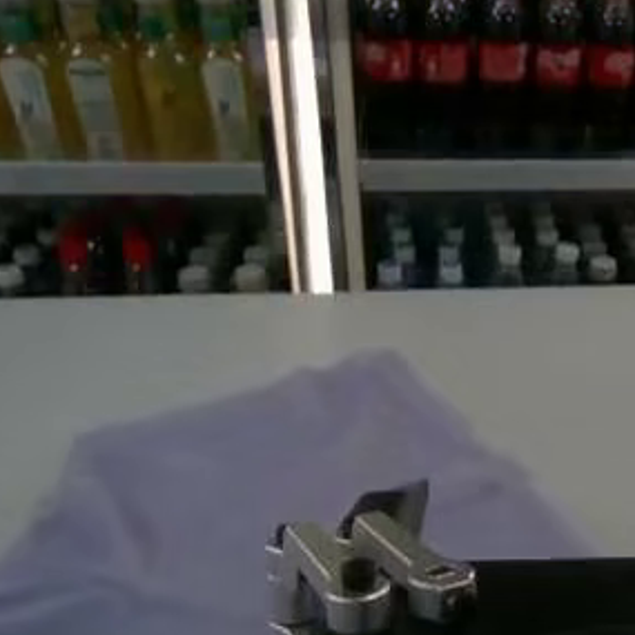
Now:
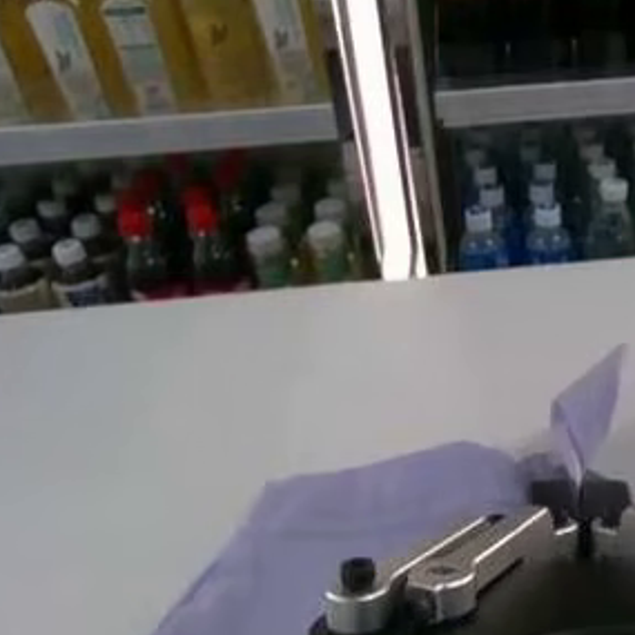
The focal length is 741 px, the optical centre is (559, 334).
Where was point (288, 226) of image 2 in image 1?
[217, 266]
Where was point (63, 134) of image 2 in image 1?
[15, 171]
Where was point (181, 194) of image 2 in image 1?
[120, 233]
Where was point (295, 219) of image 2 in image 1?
[224, 261]
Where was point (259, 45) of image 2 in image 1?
[205, 111]
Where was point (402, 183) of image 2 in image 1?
[321, 234]
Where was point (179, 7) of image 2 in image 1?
[136, 73]
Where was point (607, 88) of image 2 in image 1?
[504, 167]
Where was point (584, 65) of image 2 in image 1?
[487, 147]
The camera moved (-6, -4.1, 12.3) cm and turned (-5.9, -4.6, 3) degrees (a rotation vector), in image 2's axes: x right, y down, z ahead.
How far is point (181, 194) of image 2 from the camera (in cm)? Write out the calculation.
In image 1: (120, 233)
Lens distortion: small
With the camera's turn undone = (120, 233) rotated by (5.9, 4.6, -3) degrees = (184, 181)
Shift in y = 181 - 194 = -13 px
Pixels from centre = 181 - 334 = -153 px
Depth = (focal length × move down - pixels from centre × move ahead) / shift = (741 × (-4.1) - (-153) × 12.3) / (-13) = (-3038.1 - (-1881.9)) / (-13) = -1156.2 / (-13) = 88.9 cm
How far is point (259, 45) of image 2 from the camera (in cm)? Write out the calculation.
In image 1: (205, 111)
Lens distortion: small
With the camera's turn undone = (205, 111) rotated by (5.9, 4.6, -3) degrees = (252, 52)
Shift in x = 252 - 259 = -7 px, too small to triangulate
Depth by eye ≈ 76.7 cm
